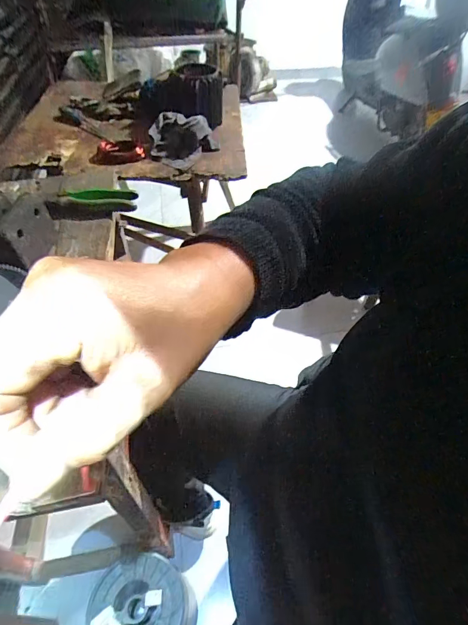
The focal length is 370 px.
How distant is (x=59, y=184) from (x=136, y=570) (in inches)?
29.99

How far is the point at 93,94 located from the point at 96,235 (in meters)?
1.23

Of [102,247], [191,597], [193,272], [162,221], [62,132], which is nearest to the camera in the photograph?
[193,272]

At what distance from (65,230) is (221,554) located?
0.80 meters

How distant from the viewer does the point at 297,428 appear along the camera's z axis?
0.39 m

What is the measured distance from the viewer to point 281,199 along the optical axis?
30.2 cm

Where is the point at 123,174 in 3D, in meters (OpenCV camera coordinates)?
(-0.306, -0.381, 1.015)

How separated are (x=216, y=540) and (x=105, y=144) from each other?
1.09 meters

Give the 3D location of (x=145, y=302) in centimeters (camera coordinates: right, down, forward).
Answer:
(-3.8, -0.4, 16.1)

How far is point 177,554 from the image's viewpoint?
0.92 meters

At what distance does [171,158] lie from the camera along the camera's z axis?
40.68 inches

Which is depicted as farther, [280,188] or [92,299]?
[280,188]

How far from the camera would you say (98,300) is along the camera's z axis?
145mm

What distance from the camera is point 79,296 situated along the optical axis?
0.465 feet

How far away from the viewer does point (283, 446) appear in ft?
1.29

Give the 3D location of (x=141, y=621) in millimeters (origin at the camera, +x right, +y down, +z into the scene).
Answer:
(-169, 563, 670)

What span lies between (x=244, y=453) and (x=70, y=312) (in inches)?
13.35

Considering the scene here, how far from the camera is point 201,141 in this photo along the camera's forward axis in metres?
1.06

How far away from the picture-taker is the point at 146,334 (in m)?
0.16

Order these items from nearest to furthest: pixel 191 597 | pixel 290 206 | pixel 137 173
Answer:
pixel 290 206
pixel 191 597
pixel 137 173

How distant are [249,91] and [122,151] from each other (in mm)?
1850

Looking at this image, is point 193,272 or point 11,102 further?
point 11,102
